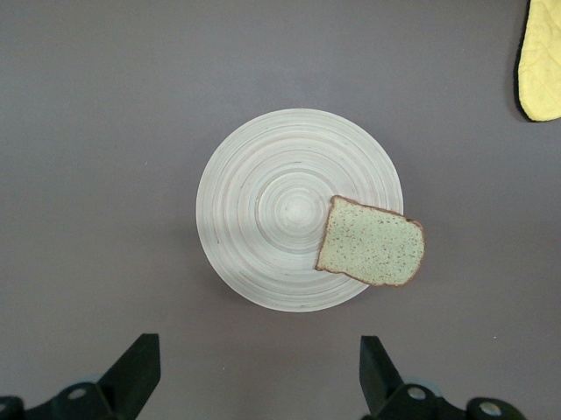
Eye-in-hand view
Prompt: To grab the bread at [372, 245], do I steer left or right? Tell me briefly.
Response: The bread at [372, 245]? right.

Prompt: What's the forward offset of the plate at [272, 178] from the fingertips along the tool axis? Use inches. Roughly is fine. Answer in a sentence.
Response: It's 14 inches.

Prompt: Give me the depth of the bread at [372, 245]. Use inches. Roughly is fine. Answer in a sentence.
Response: The depth is 19 inches.

